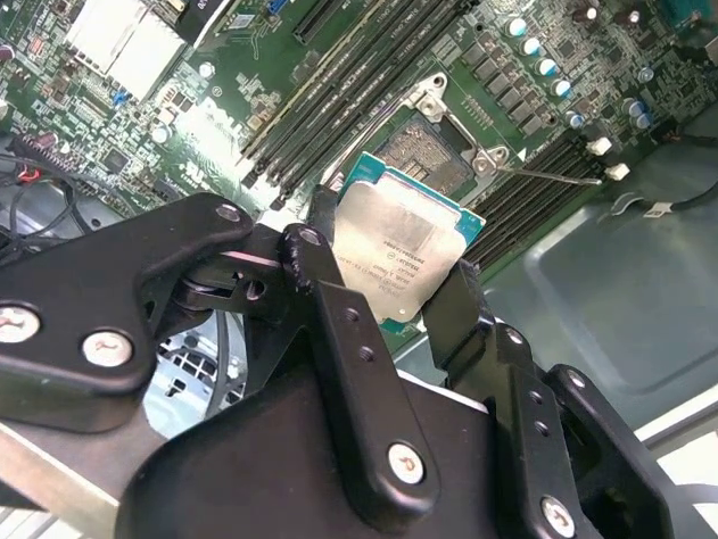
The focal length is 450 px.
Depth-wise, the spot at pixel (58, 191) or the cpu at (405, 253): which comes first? The cpu at (405, 253) is the nearer one.
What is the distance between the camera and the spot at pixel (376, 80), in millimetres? It's 243 mm away.
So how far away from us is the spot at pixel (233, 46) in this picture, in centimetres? It's roughly 23.5 cm from the lens.
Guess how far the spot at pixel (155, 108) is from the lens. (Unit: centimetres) Around 25.1 cm.
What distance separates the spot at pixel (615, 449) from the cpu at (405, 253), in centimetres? Around 7.4 cm, point to point.
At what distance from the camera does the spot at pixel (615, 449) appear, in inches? 3.8 in.
